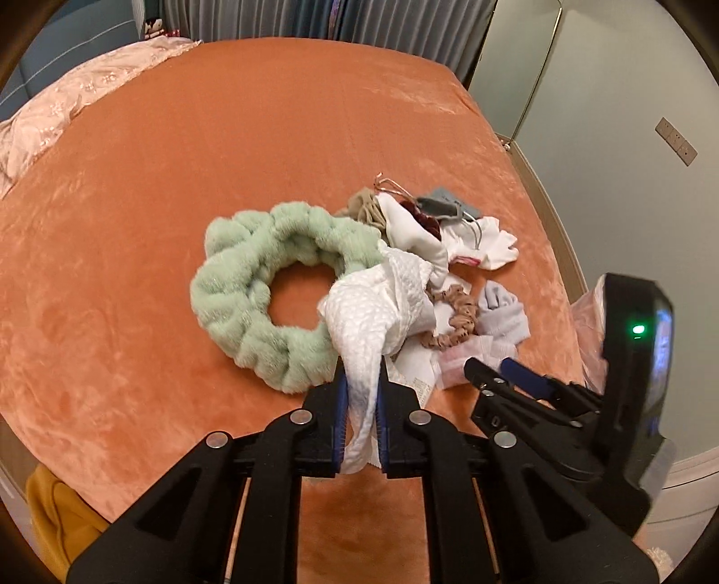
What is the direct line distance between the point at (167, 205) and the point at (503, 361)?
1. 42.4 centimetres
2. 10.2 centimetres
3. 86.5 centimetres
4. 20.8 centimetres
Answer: 1.
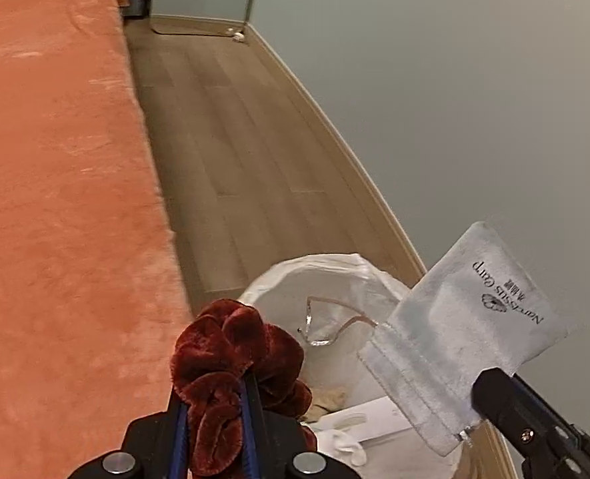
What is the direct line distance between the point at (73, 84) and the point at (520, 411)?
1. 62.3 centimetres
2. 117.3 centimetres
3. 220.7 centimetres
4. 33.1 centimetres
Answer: 1.
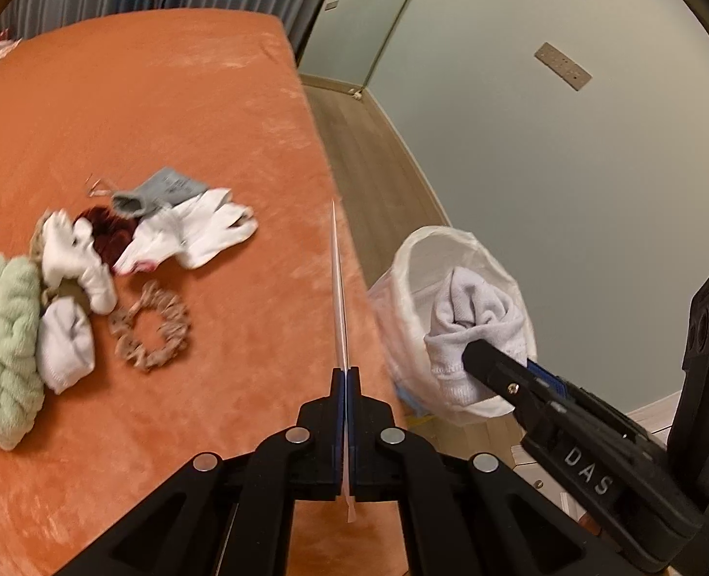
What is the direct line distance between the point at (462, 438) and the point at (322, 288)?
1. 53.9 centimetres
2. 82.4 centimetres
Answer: 2.
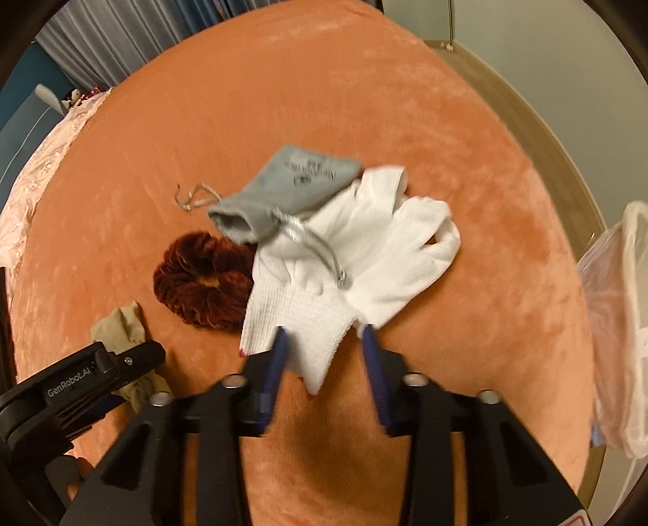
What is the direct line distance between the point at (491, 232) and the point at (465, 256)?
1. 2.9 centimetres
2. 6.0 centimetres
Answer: 1.
